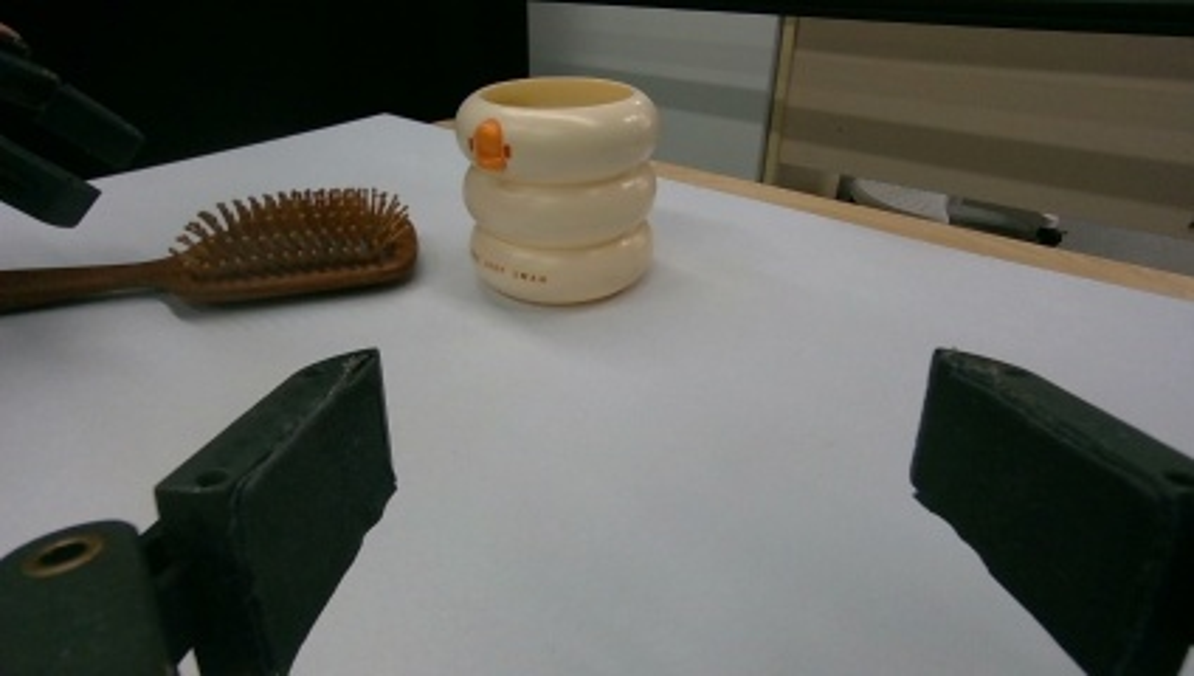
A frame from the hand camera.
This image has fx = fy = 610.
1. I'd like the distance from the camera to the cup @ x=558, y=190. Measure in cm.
28.9 cm from the camera.
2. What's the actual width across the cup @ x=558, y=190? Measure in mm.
98 mm, roughly.
